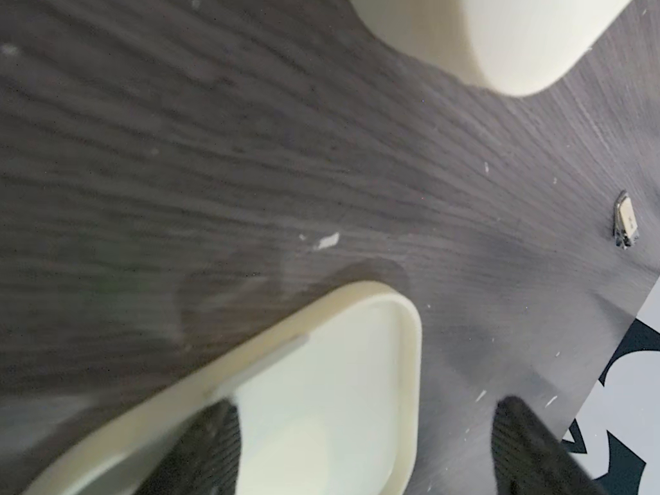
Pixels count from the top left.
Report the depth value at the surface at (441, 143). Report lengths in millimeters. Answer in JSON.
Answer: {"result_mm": 109}
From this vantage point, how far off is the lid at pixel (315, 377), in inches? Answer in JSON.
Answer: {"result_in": 4.5}
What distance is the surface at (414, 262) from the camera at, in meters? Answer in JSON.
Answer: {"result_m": 0.130}
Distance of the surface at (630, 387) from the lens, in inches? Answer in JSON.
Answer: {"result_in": 26.6}
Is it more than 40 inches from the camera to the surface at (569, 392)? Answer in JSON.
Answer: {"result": false}
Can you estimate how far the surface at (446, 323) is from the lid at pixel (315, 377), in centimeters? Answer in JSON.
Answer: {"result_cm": 7.3}
